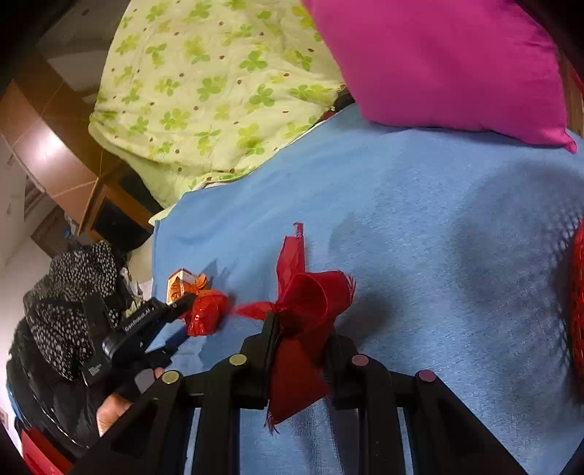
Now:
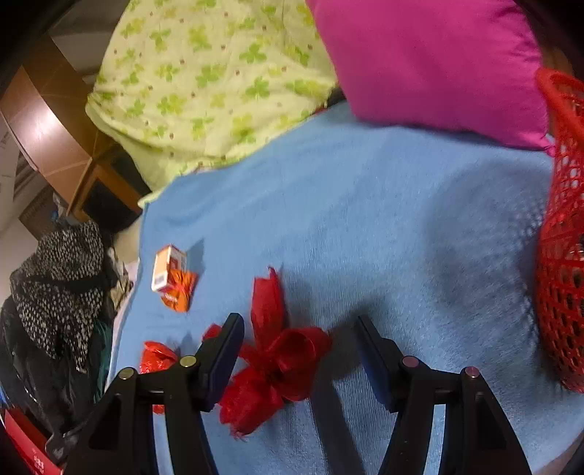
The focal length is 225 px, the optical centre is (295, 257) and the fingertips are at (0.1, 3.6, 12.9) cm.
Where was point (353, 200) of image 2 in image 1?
[374, 217]
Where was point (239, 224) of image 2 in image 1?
[253, 244]
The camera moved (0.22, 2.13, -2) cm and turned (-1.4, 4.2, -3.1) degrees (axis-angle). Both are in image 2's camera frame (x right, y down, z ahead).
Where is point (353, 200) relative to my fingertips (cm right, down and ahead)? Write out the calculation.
Same point in image 1: (374, 217)
Lens distortion: small
Corrected for the turn = (374, 217) rotated by (1.4, -4.2, 3.1) degrees = (358, 216)
Shift in y = 216 - 200 = 16 px
Pixels from centre = 216 - 257 = -41 px
Depth = (focal length * move down - pixels from centre * move ahead) / shift = (225 * 2.13 - (-41) * (-2)) / 16 = (479.25 - 82) / 16 = 397.25 / 16 = 24.8 cm
Right of the camera: about 6.6 cm
Down from the camera: about -6.6 cm
From the fingertips = (right, down, depth) - fingertips = (6.6, -6.6, 24.8) - (0.1, 3.6, 12.9) = (6.5, -10.2, 11.9) cm
Between the fingers? no
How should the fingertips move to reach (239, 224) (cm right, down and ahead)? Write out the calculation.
Same point in image 1: (253, 244)
Lens distortion: too large to triangulate
Depth: about 35.7 cm
Right of the camera: about -9.1 cm
Down from the camera: about -5.5 cm
From the fingertips = (right, down, depth) - fingertips = (-9.1, -5.5, 35.7) - (0.1, 3.6, 12.9) = (-9.2, -9.1, 22.8) cm
Between the fingers? no
